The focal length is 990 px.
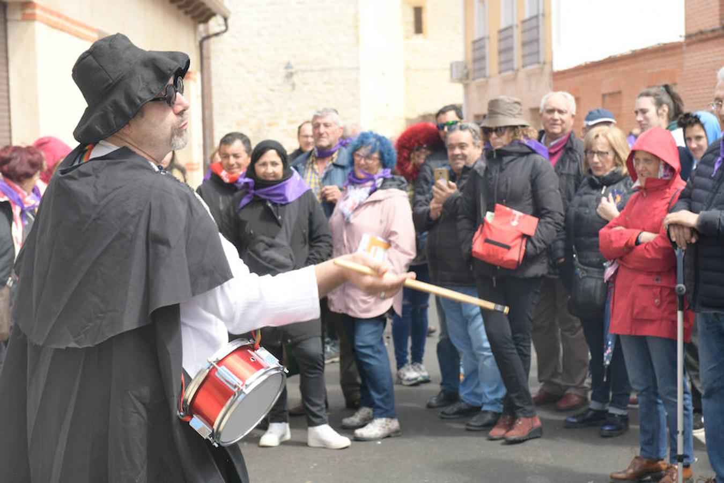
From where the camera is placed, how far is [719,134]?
249 inches

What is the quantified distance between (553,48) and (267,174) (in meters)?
17.1

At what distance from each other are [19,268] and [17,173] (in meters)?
3.41

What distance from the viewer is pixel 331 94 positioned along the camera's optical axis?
34.8m

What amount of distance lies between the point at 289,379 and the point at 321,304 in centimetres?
126

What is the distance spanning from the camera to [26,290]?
9.89 feet

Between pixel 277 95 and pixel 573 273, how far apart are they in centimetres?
2818

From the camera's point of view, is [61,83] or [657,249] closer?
[657,249]

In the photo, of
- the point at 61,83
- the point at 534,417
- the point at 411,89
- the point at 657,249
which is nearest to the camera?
the point at 657,249

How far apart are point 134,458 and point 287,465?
352 cm

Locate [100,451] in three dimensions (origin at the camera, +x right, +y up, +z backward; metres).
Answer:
(-0.73, -0.58, -2.77)

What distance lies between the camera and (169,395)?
9.04 ft

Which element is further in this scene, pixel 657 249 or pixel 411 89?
pixel 411 89

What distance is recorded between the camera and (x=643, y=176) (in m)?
5.44

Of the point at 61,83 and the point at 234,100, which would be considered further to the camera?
the point at 234,100

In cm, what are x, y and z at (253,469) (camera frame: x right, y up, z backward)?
(-66, -139, -606)

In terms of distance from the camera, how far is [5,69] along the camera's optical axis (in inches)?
418

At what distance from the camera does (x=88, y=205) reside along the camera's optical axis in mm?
2797

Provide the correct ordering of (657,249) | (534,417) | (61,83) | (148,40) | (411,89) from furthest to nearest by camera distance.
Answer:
(411,89) → (148,40) → (61,83) → (534,417) → (657,249)

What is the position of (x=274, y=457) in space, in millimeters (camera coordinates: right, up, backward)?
(-555, -1375, -6328)

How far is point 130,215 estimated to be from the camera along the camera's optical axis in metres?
2.78

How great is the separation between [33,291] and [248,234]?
12.2 ft

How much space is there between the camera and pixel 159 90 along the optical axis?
2.87 m
